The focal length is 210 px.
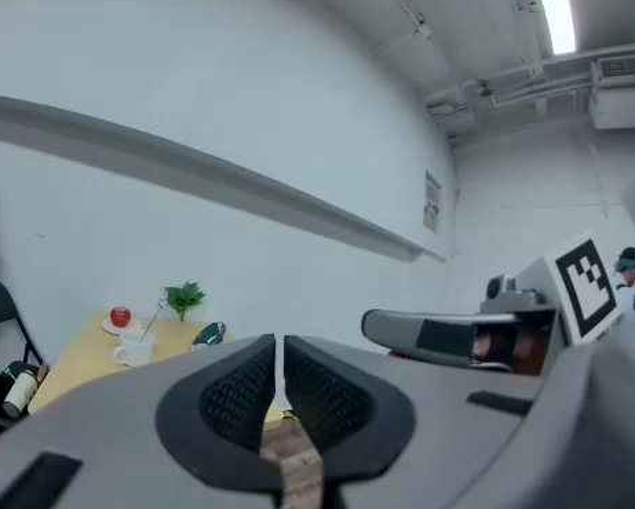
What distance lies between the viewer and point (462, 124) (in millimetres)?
2366

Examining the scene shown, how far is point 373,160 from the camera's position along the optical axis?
4.701ft

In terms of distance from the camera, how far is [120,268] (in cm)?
65.9

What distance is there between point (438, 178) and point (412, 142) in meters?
0.70

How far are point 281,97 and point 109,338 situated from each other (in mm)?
1335

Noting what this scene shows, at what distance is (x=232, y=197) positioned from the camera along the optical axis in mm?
959

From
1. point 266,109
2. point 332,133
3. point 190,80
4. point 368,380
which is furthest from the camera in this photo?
point 332,133

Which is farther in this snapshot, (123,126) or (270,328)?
(270,328)

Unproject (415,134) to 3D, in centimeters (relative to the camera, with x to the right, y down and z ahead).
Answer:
(106.0, -121.1, 191.3)

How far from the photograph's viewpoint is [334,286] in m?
1.47

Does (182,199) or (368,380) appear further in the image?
(182,199)

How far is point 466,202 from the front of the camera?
261.5cm

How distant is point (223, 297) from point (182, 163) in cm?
69.5

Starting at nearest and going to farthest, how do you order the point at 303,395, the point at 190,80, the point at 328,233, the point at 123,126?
the point at 303,395 → the point at 123,126 → the point at 190,80 → the point at 328,233

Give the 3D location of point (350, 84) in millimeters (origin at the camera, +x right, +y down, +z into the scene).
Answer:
(291, -1231, 1258)

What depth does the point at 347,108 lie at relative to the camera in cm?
124.2

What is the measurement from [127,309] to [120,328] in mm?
81

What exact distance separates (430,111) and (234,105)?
2.61m

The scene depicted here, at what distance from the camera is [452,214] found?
2631 millimetres

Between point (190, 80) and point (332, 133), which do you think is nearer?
point (190, 80)

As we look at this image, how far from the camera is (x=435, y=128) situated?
7.689 feet

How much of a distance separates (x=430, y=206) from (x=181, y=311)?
2.43m

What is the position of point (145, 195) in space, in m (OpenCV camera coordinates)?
(-0.749, -0.250, 0.696)
